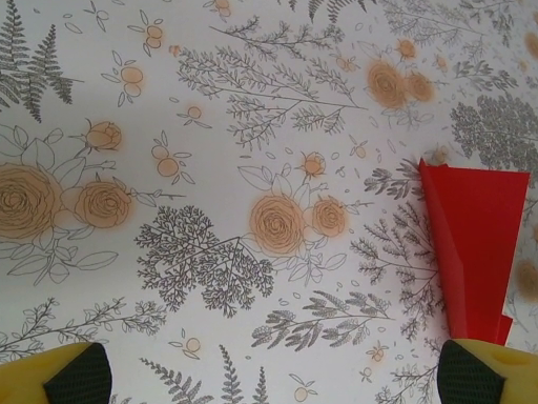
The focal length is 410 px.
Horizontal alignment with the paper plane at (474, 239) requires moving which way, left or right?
right
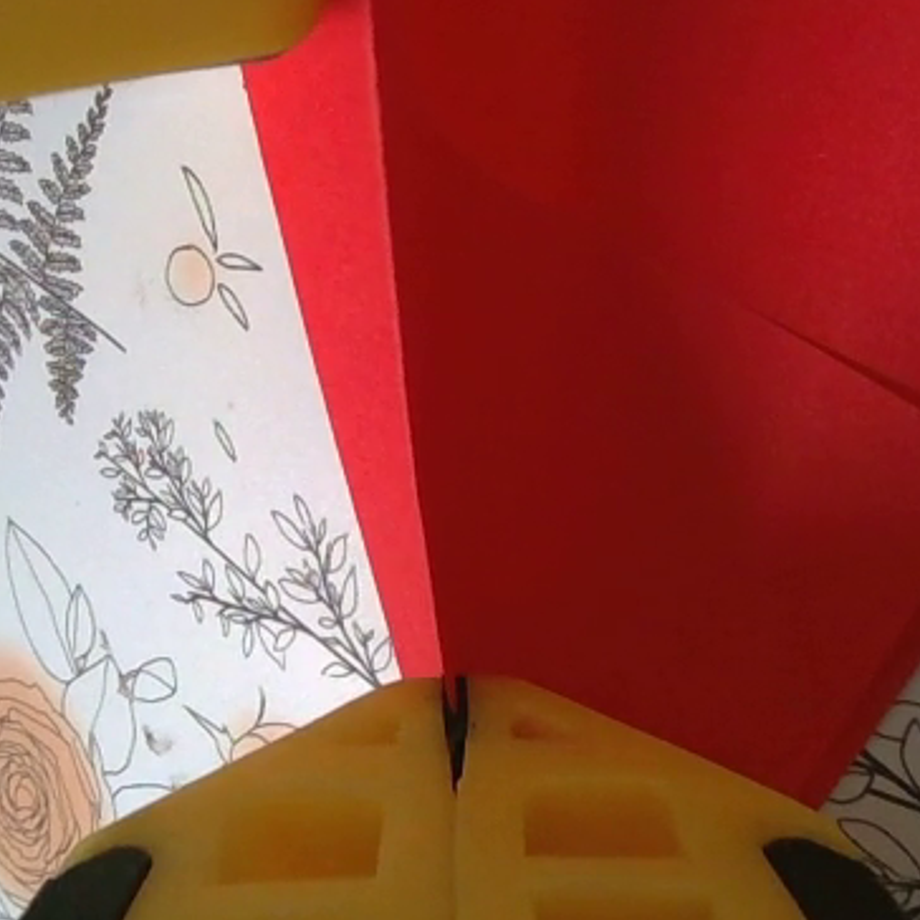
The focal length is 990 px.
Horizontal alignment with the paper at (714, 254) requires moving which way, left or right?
right
